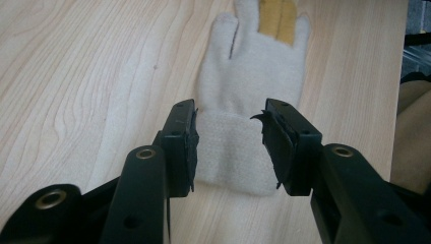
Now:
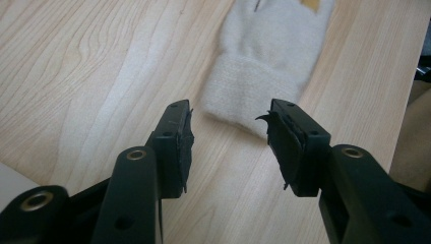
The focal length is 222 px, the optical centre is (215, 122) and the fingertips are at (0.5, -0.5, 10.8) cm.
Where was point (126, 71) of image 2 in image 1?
[107, 143]
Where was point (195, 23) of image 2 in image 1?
[171, 77]
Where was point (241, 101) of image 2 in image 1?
[229, 164]
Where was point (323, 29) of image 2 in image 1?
[302, 64]
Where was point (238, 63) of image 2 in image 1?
[220, 121]
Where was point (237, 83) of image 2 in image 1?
[222, 143]
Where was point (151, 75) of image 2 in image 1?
[134, 143]
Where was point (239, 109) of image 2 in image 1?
[228, 173]
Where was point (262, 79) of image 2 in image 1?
[247, 136]
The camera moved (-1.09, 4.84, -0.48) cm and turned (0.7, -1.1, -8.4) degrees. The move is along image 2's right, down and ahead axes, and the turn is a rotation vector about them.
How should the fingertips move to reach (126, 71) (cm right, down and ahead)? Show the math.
In image 1: (107, 143)
Lens distortion: small
Corrected for the turn = (107, 143) rotated by (-0.7, 1.1, 8.4) degrees = (110, 130)
Parallax in y = 130 - 71 = 59 px
Pixels from centre = 130 - 122 = 8 px
Depth = (focal length × move down - pixels from centre × move ahead) / parallax = (222 × 4.84 - 8 × (-0.48)) / 59 = (1074.48 - (-3.84)) / 59 = 1078.32 / 59 = 18.3 cm
Right of the camera = (x - centre x) × depth / focal length = (126 - 215) × 18.3 / 222 = -7.3 cm
Down from the camera = (y - centre y) × depth / focal length = (71 - 122) × 18.3 / 222 = -4.2 cm
From the fingertips = (right, down, depth) - fingertips = (-7.3, -4.2, 18.3) - (0.5, -0.5, 10.8) = (-7.8, -3.7, 7.5) cm
Between the fingers? no
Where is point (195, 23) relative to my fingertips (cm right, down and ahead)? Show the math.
In image 1: (171, 77)
Lens distortion: small
Corrected for the turn = (171, 77) rotated by (-0.7, 1.1, 8.4) degrees = (182, 74)
Parallax in y = 74 - 23 = 51 px
Pixels from centre = 74 - 122 = -48 px
Depth = (focal length × move down - pixels from centre × move ahead) / parallax = (222 × 4.84 - (-48) × (-0.48)) / 51 = (1074.48 - 23.04) / 51 = 1051.44 / 51 = 20.6 cm
Right of the camera = (x - centre x) × depth / focal length = (195 - 215) × 20.6 / 222 = -1.9 cm
Down from the camera = (y - centre y) × depth / focal length = (23 - 122) × 20.6 / 222 = -9.2 cm
From the fingertips = (right, down, depth) - fingertips = (-1.9, -9.2, 20.6) - (0.5, -0.5, 10.8) = (-2.4, -8.7, 9.8) cm
Between the fingers? no
